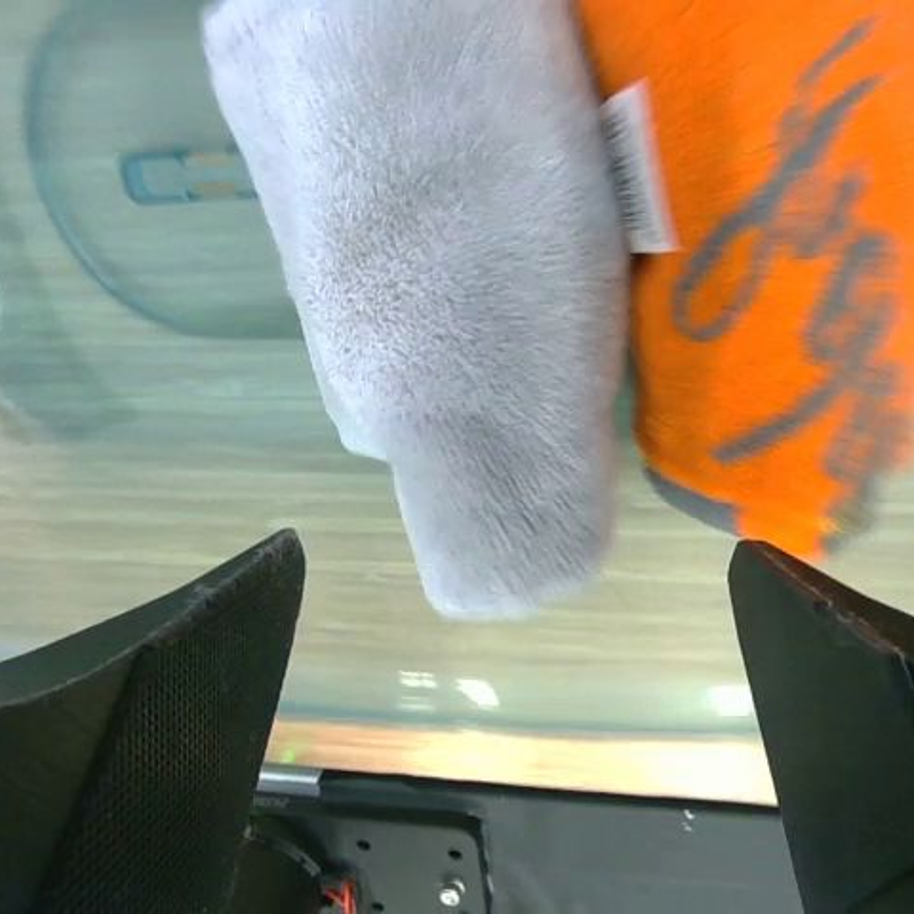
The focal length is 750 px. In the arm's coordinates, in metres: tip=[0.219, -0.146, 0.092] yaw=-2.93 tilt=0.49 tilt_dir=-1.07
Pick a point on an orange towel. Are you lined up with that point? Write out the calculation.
Orange towel: at (812, 151)
Where the gripper would land: (531, 527)
Error right in the image ≈ 0.050 m
Error up in the image ≈ 0.074 m
Image right, in the arm's axes = (cos(yaw), sin(yaw)) = (cos(-2.93), sin(-2.93)) = (-0.978, -0.210)
Image up, in the arm's axes = (-sin(yaw), cos(yaw)) = (0.210, -0.978)
Move = error right × image right + error up × image up = 0.050 × (-0.978, -0.210) + 0.074 × (0.210, -0.978) = (-0.033, -0.083) m
New position = tip + move = (0.219, -0.146) + (-0.033, -0.083) = (0.186, -0.229) m
Distance to move = √((-0.033)² + (-0.083)²) = 0.089 m
Lined up (within 0.02 m)? 0.089 ≥ 0.02, so no
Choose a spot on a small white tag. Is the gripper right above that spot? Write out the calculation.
Small white tag: at (625, 113)
Where the gripper would land: (531, 527)
Error right in the image ≈ 0.014 m
Error up in the image ≈ 0.081 m
Image right, in the arm's axes = (cos(yaw), sin(yaw)) = (cos(-2.93), sin(-2.93)) = (-0.978, -0.210)
Image up, in the arm's axes = (-sin(yaw), cos(yaw)) = (0.210, -0.978)
Move = error right × image right + error up × image up = 0.014 × (-0.978, -0.210) + 0.081 × (0.210, -0.978) = (0.003, -0.082) m
New position = tip + move = (0.219, -0.146) + (0.003, -0.082) = (0.222, -0.228) m
Distance to move = √(0.003² + (-0.082)²) = 0.082 m
Lined up (within 0.02 m)? 0.082 ≥ 0.02, so no
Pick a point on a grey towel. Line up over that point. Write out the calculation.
Grey towel: at (417, 138)
Where the gripper would land: (531, 527)
Error right in the image ≈ -0.024 m
Error up in the image ≈ 0.077 m
Image right, in the arm's axes = (cos(yaw), sin(yaw)) = (cos(-2.93), sin(-2.93)) = (-0.978, -0.210)
Image up, in the arm's axes = (-sin(yaw), cos(yaw)) = (0.210, -0.978)
Move = error right × image right + error up × image up = -0.024 × (-0.978, -0.210) + 0.077 × (0.210, -0.978) = (0.040, -0.070) m
New position = tip + move = (0.219, -0.146) + (0.040, -0.070) = (0.259, -0.216) m
Distance to move = √(0.040² + (-0.070)²) = 0.081 m
Already lined up (within 0.02 m)? 0.081 ≥ 0.02, so no
